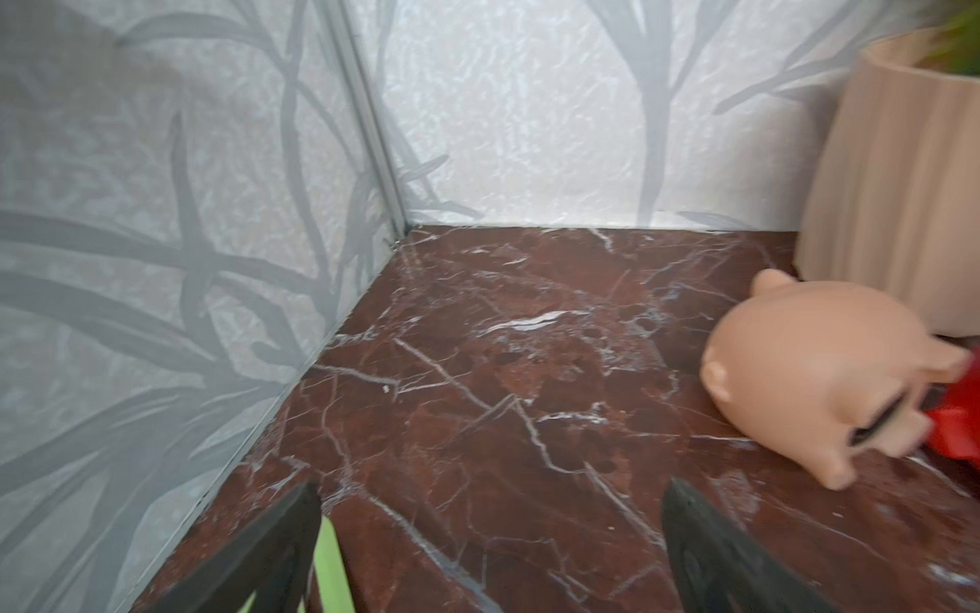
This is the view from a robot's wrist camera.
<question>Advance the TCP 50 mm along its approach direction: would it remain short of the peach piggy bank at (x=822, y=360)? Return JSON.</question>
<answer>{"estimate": true}</answer>
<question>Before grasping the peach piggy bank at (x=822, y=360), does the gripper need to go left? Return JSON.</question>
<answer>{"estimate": false}</answer>
